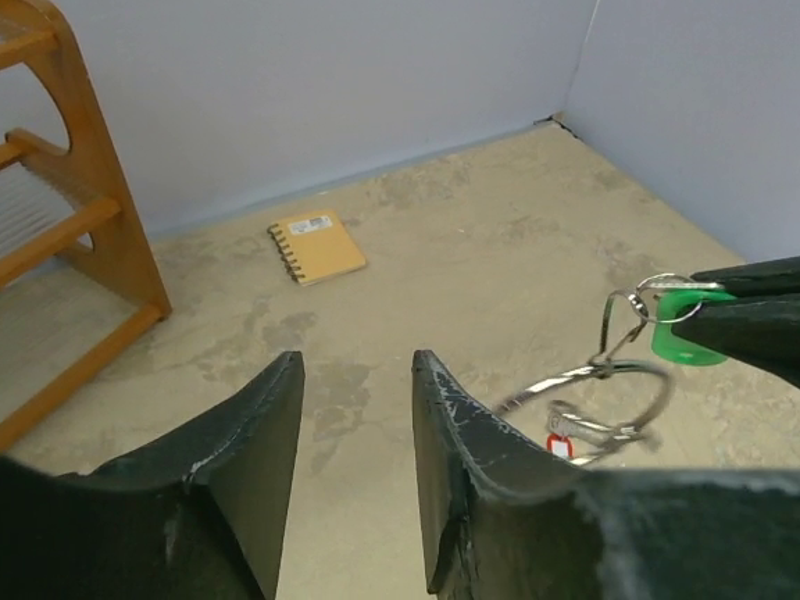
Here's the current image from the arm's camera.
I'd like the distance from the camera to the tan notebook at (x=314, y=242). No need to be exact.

about 25 inches

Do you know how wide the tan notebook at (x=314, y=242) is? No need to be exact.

about 3 inches

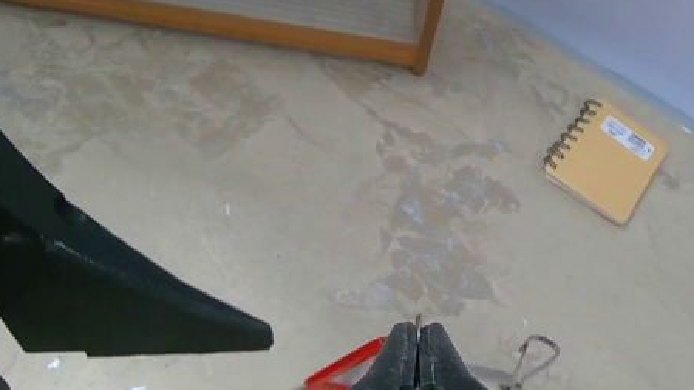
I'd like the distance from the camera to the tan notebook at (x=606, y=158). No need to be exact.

about 21 inches

